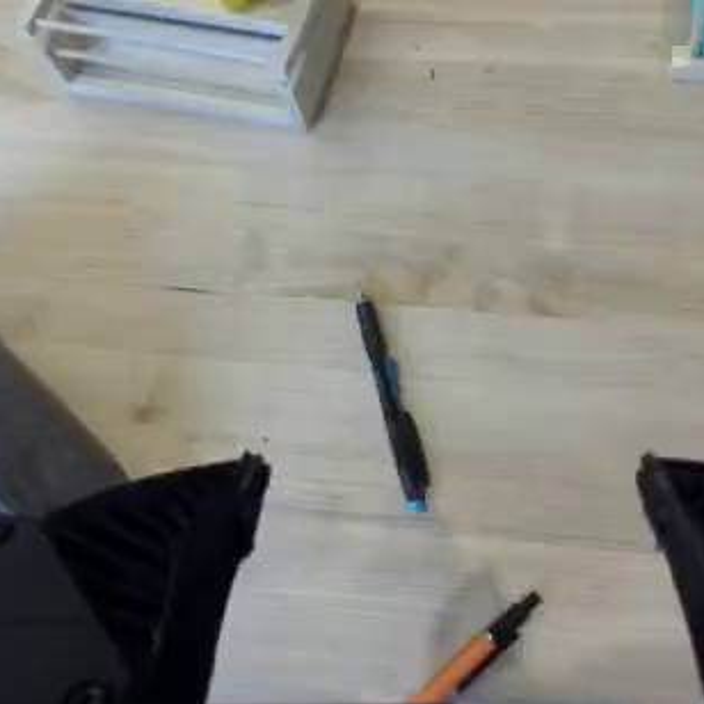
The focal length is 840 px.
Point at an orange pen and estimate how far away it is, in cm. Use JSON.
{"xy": [497, 638], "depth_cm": 45.2}
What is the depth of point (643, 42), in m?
0.571
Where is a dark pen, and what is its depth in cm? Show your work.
Position in the image: (405, 444)
Opposite edges: (367, 296), (423, 511)
Apparent size = √((423 - 367)² + (511 - 296)²) = 222 px
Actual size ≈ 13.8 cm
Distance from the camera = focal length · actual size / apparent size = 840 · 13.8 / 222 = 52.2 cm
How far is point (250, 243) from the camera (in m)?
0.547
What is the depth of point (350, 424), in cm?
50.3
